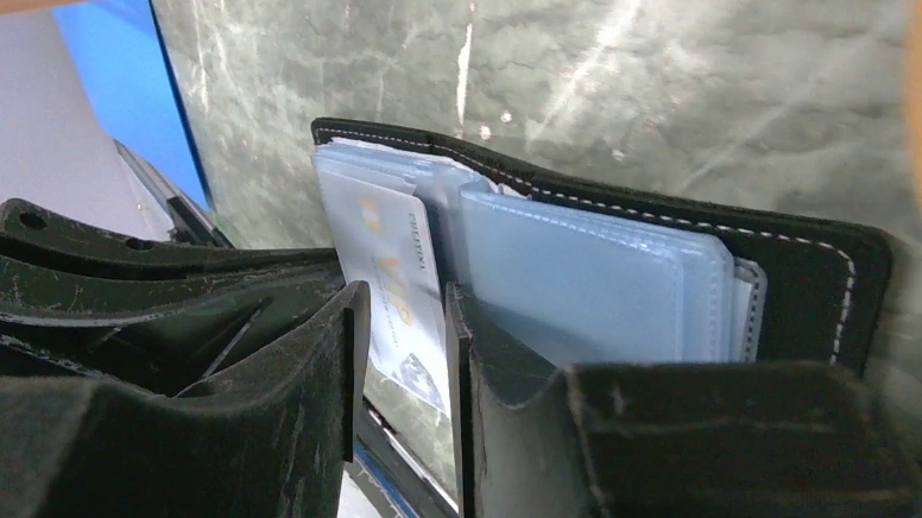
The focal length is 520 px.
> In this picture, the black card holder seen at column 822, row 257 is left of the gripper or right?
Right.
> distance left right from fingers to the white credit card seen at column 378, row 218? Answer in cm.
Left 0.9cm.
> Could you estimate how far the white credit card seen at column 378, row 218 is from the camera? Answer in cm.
15.5cm.
